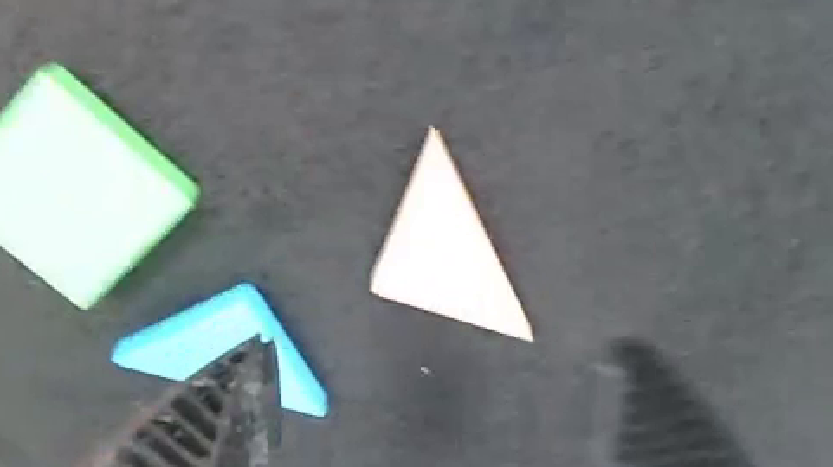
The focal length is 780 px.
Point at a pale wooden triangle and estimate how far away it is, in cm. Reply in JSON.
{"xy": [439, 265], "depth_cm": 16.0}
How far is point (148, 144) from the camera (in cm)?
15.3
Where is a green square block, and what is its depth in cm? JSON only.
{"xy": [68, 189], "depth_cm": 15.1}
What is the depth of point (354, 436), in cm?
18.5
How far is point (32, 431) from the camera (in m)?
0.187
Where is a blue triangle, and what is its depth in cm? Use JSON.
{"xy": [172, 348], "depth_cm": 16.7}
